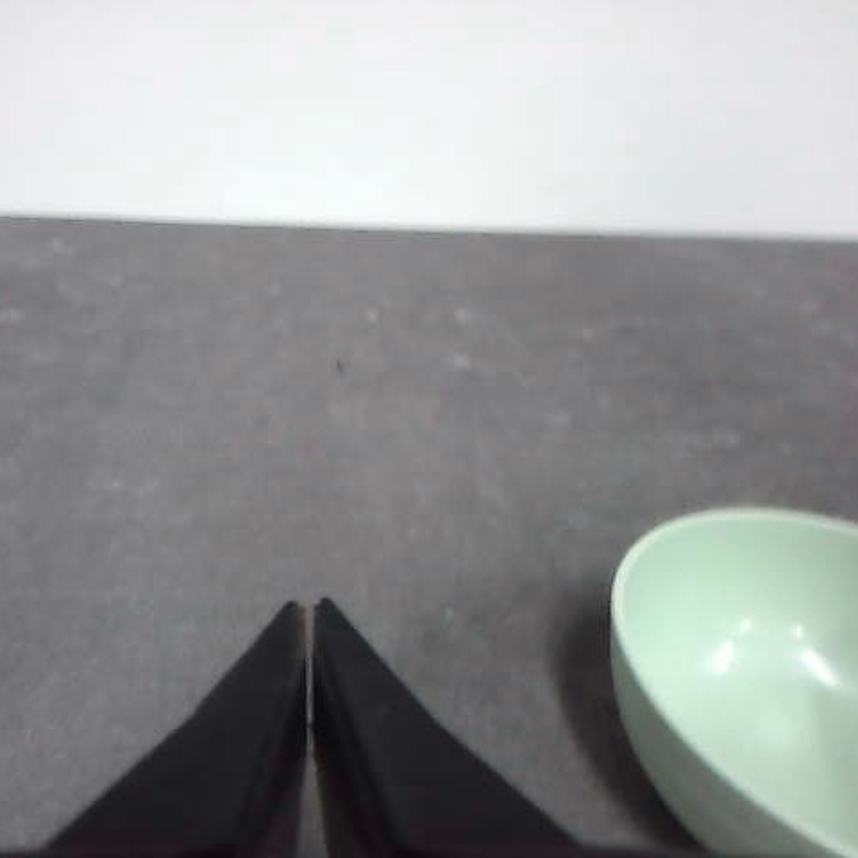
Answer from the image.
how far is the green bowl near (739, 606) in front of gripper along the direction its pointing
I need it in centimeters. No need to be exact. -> 14 centimeters
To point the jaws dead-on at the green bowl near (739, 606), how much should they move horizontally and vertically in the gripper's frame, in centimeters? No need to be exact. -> Right 15 centimeters, down 8 centimeters
